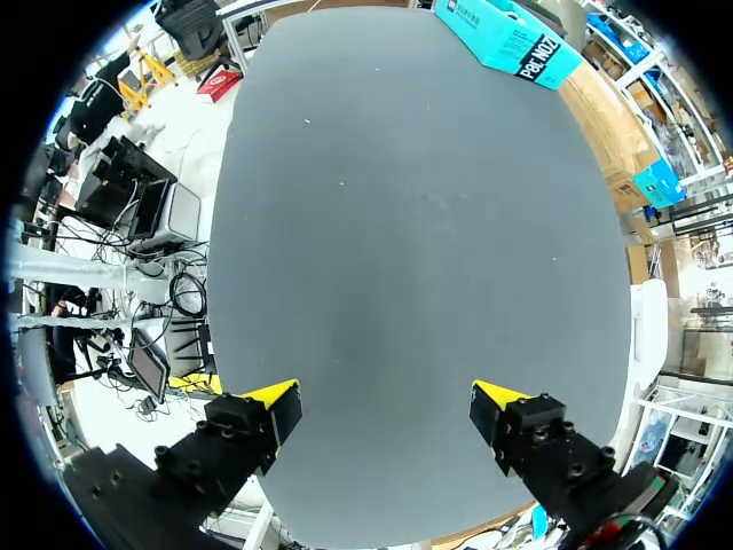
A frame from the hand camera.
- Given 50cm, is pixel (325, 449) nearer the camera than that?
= Yes.
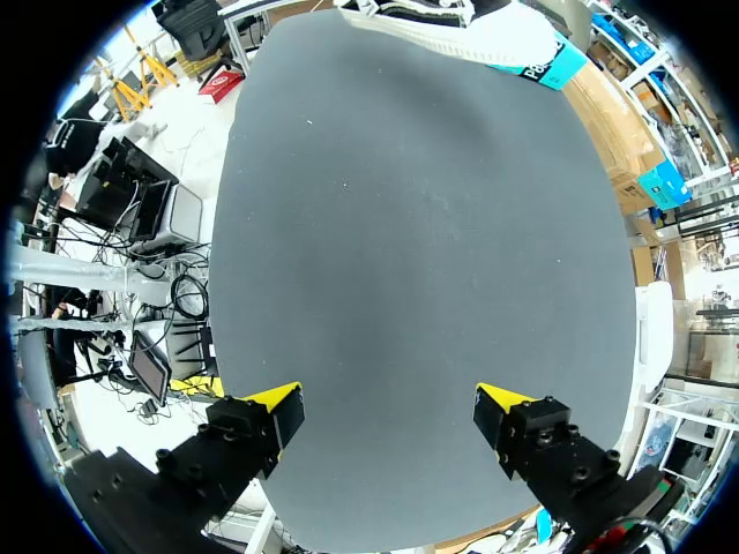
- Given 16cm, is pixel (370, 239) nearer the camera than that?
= No.
